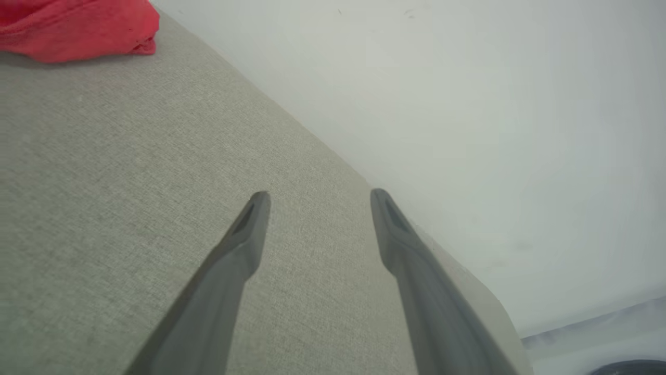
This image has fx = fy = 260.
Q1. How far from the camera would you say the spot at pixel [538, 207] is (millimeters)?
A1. About 701 mm.

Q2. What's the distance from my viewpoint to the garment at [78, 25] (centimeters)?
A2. About 19.6 cm from the camera.

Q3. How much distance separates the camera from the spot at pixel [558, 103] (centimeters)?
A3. 55.3 cm.

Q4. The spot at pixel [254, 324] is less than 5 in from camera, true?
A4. no

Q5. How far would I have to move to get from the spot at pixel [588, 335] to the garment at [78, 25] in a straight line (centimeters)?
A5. It comes to 169.5 cm.

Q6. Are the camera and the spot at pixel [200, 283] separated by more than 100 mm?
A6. no

